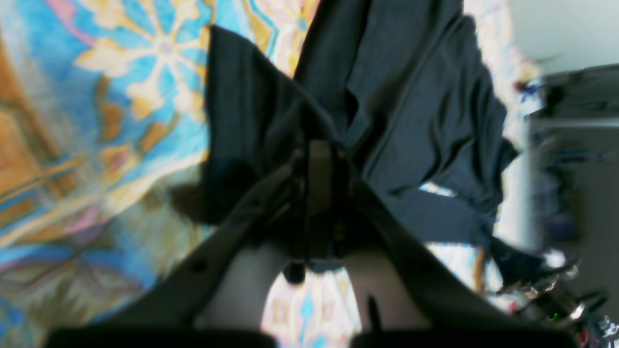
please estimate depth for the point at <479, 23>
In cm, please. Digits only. 53.1
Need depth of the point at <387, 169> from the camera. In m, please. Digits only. 0.243
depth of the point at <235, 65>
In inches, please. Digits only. 5.5
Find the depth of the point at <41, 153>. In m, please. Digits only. 0.093
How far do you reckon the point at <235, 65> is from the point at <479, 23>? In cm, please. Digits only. 58.6
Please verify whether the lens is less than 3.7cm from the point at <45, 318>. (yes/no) No.
